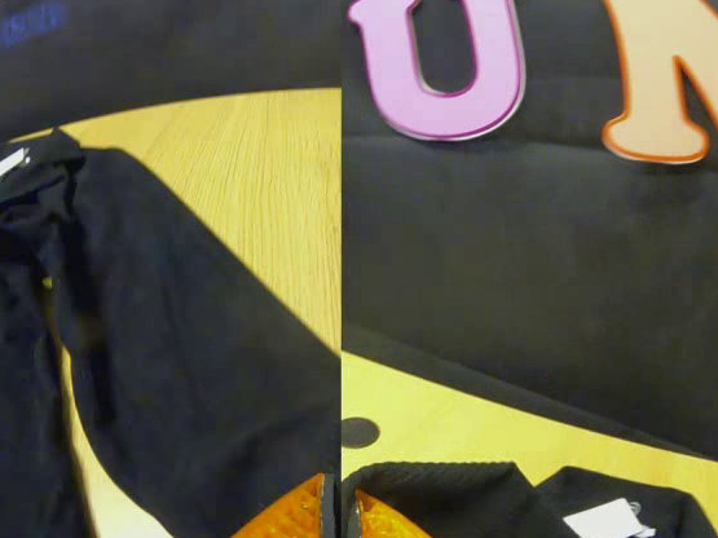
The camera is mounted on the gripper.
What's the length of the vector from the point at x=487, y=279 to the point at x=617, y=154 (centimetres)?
23.6 centimetres
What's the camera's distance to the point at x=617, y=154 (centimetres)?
41.2 centimetres
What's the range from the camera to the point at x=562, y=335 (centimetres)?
45.2 centimetres
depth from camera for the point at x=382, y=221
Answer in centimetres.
48.2 centimetres
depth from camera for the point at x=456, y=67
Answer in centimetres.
43.2 centimetres
